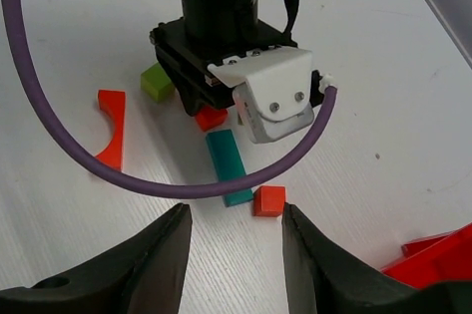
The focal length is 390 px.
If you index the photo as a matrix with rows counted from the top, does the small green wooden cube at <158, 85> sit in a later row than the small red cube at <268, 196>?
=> no
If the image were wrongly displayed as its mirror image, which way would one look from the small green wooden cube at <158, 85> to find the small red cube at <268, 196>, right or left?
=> left
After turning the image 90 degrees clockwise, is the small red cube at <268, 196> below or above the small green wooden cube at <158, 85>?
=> below
